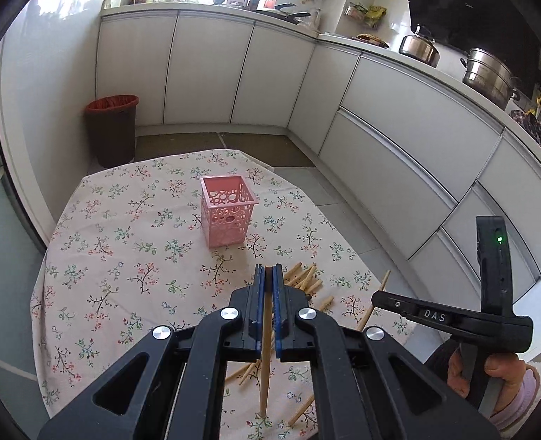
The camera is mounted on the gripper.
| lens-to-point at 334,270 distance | 40.3 centimeters |
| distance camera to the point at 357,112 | 86.3 centimeters |
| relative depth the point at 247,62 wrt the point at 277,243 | 53.5 centimeters |
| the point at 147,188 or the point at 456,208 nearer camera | the point at 147,188 |
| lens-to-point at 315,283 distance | 36.4 centimeters |
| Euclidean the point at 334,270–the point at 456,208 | 54.5 centimeters |
